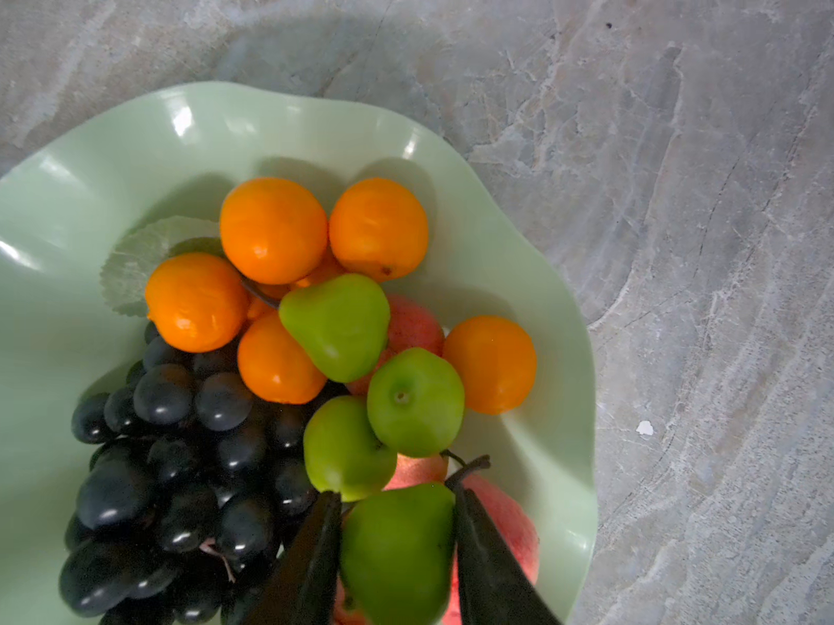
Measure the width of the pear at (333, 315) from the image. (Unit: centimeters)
2.8 cm.
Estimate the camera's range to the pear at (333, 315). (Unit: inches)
4.0 in.
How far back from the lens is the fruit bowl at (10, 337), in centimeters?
11.7 cm.
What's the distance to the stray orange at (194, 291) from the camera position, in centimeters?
11.2 cm.
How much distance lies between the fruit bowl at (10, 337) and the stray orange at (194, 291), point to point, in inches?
2.6 in.
